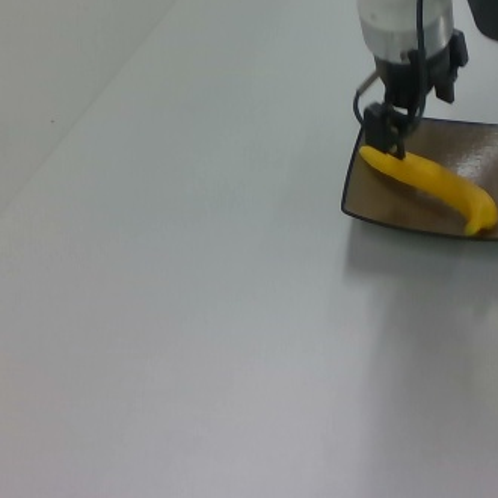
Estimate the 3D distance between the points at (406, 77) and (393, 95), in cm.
4.3
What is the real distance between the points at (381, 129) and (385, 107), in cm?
2.2
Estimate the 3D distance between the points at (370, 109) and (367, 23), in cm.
11.5
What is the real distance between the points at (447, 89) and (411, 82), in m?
0.132
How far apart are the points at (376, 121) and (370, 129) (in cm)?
1.9
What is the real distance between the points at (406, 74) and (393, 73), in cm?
1.5
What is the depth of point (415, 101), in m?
0.957
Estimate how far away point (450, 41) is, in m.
0.979
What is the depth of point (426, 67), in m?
0.898
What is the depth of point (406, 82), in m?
0.916
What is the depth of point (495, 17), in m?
0.746
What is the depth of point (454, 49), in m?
0.979
